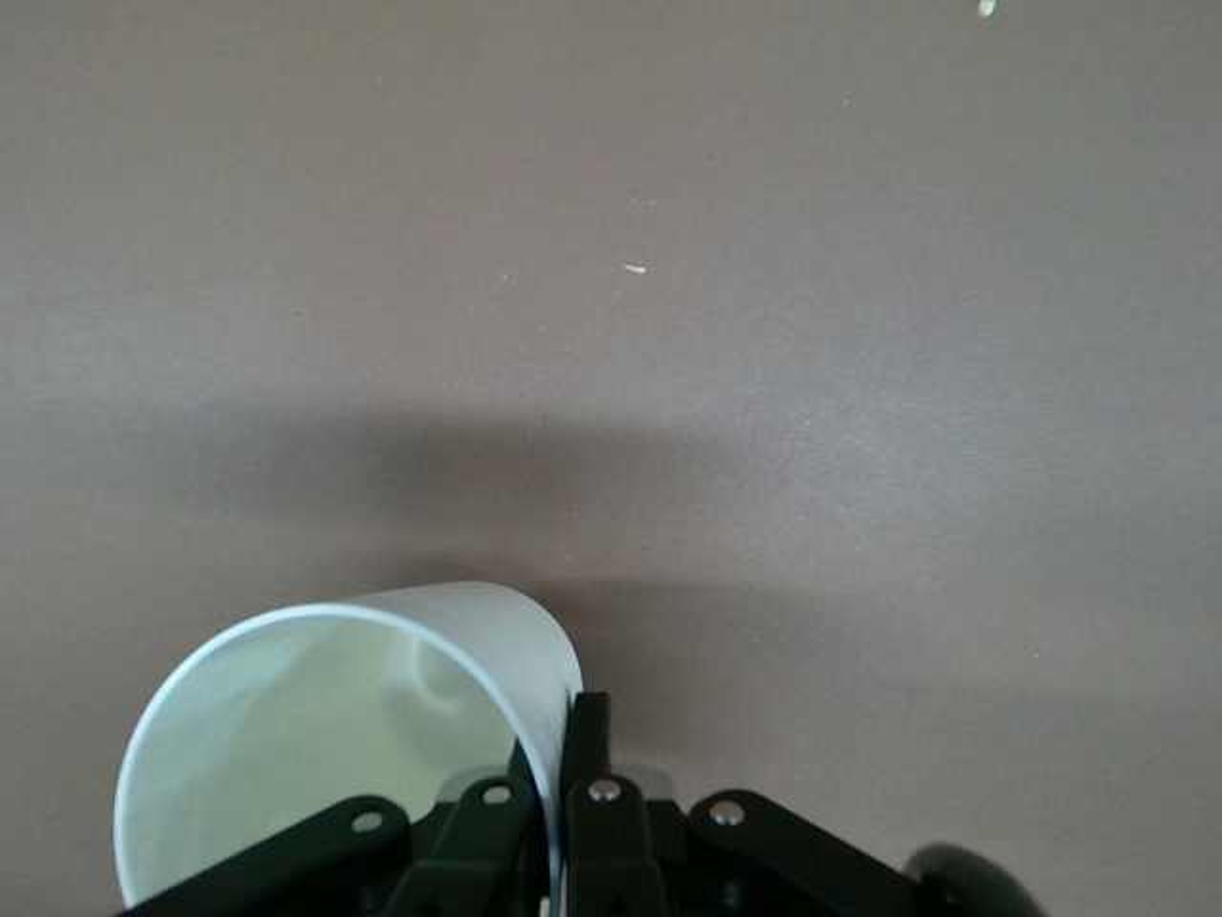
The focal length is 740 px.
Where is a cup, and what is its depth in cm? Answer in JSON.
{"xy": [308, 707], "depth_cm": 18.1}
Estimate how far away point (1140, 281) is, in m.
0.211
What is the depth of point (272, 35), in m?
0.225
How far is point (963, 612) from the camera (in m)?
0.215
